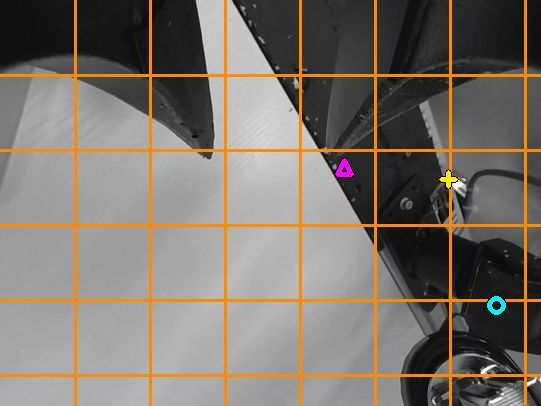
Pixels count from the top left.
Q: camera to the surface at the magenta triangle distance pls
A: Roughly 13.0 inches.
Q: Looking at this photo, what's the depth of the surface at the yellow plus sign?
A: Roughly 16.8 inches.
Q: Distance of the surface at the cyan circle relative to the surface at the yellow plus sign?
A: Roughly 6.2 inches.
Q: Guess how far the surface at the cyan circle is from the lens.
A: Roughly 12.7 inches.
